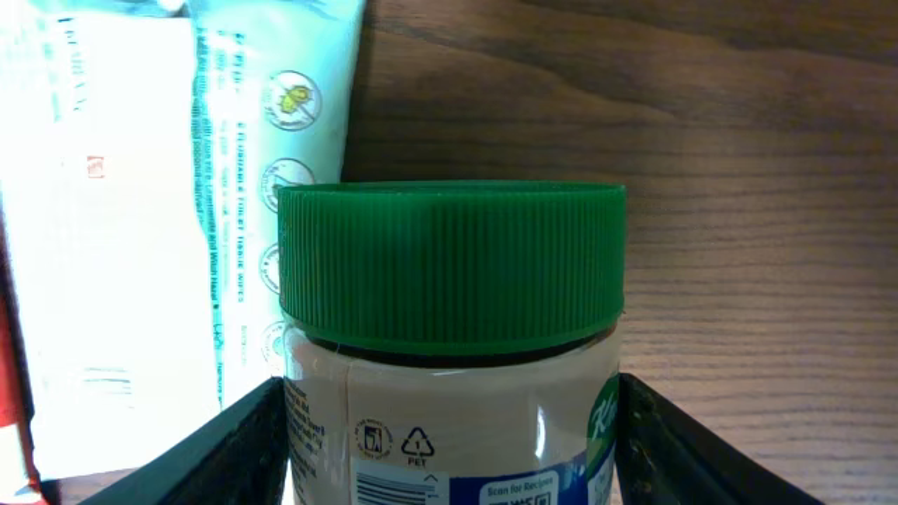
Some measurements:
In a left-right mirrored copy of the photo, which side of the teal packet at <275, 44> is the jar on, right or left?
Answer: left
A person stands across from the camera looking straight at it. To that person, is the jar on the left or right side of the teal packet at <275, 44>?
Answer: left
If y grows downward from the top of the photo, does the jar have a bigger y than the teal packet at <275, 44>?
Answer: yes
Adding atmospheric haze in post, where far objects fade toward gray, which of the teal packet at <275, 44> or the jar would keep more of its original color?
Answer: the jar
